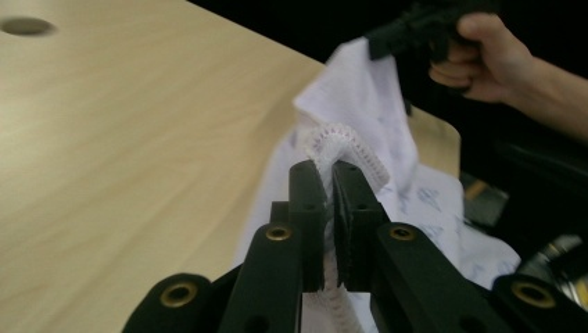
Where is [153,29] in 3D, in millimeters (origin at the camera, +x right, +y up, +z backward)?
(-196, 191, -416)

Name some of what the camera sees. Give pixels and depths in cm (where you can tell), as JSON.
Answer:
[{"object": "cloth", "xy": [368, 104]}, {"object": "stitched hem", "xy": [340, 142], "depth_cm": 13.3}]

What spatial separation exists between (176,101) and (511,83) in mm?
357

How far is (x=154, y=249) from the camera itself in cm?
20.2

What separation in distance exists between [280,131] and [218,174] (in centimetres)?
9.6

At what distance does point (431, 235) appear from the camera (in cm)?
27.7

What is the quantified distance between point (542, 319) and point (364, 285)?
0.037 m

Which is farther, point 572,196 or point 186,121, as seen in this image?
point 572,196

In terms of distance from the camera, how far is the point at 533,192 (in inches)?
15.32

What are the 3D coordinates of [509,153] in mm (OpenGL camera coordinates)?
(253, 16, -351)

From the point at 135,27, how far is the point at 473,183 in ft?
5.019

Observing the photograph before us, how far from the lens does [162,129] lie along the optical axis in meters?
0.285

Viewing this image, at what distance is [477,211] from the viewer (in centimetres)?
135.8

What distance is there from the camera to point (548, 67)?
31.1cm

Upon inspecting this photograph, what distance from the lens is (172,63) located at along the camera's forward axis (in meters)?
0.370

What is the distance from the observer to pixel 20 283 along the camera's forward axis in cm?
16.8

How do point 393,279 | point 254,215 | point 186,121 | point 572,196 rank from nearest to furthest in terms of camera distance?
1. point 393,279
2. point 254,215
3. point 186,121
4. point 572,196

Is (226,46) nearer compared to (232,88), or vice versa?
(232,88)
